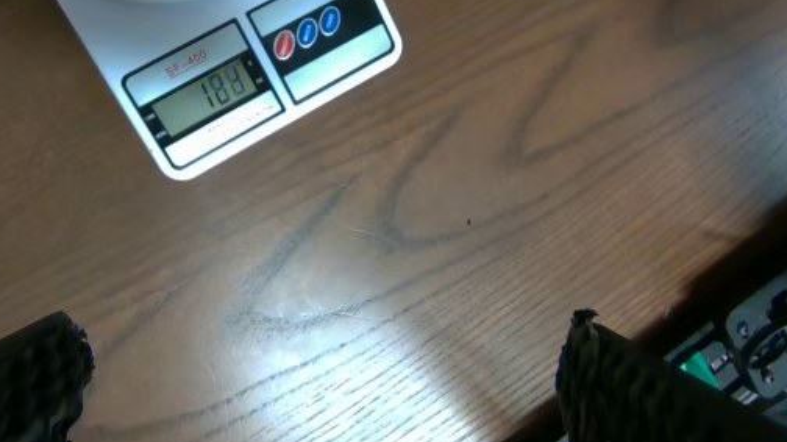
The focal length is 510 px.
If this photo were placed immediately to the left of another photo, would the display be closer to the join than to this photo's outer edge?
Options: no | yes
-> no
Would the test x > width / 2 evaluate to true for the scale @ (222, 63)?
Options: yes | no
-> no
